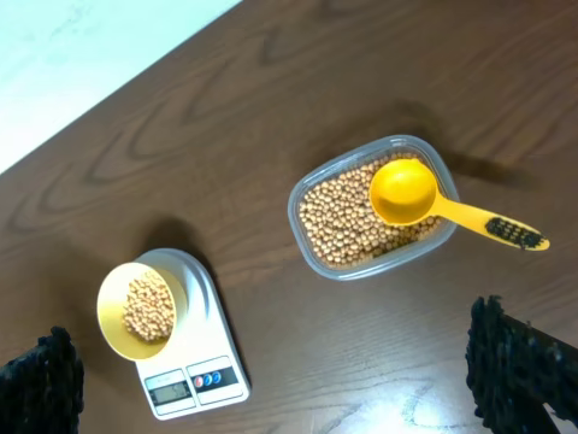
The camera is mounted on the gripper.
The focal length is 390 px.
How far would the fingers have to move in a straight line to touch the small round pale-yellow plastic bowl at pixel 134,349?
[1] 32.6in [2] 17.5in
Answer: 2
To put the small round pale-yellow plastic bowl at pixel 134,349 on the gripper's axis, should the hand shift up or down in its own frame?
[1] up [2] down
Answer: 2
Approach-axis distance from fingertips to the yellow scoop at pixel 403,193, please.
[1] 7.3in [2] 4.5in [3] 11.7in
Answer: 3
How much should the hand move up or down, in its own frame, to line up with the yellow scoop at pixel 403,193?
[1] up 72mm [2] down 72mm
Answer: 2
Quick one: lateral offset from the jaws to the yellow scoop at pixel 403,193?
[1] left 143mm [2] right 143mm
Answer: 2
